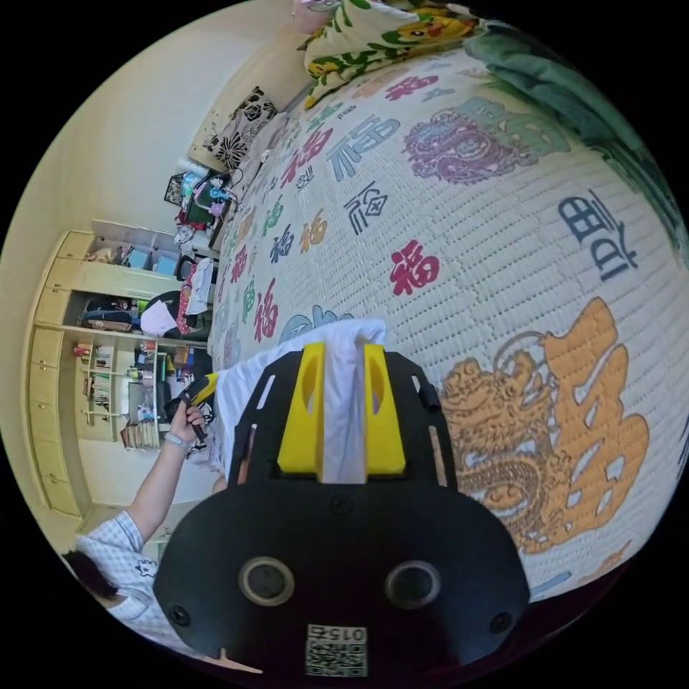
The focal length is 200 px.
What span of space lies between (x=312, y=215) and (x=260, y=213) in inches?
13.94

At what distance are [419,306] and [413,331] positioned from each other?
1.9 centimetres

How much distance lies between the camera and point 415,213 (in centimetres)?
15.0

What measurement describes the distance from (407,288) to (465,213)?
0.079 meters

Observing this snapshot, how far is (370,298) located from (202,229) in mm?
2148

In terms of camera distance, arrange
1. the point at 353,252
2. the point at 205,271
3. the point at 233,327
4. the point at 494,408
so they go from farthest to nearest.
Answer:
the point at 205,271
the point at 233,327
the point at 353,252
the point at 494,408

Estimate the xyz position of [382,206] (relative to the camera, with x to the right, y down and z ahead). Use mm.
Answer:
(37, -150, 178)

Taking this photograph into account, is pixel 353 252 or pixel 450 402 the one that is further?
pixel 353 252

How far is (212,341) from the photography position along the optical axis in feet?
2.441

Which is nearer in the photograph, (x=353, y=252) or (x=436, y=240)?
(x=436, y=240)

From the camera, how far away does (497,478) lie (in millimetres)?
93

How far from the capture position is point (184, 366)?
183.6 cm

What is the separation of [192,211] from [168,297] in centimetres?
78.6

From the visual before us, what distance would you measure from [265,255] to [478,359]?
417 mm

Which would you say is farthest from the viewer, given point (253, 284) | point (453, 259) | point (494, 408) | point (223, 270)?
point (223, 270)

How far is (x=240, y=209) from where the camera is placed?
0.831 meters

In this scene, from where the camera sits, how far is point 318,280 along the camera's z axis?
23.9 cm

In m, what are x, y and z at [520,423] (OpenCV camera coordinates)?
(0.106, 0.044, 0.090)

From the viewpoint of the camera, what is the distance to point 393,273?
0.540 feet

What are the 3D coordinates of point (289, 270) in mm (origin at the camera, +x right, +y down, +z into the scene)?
(-88, -124, 292)

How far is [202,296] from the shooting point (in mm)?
1141

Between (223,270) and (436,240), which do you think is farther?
(223,270)

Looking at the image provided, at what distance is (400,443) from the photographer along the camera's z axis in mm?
65
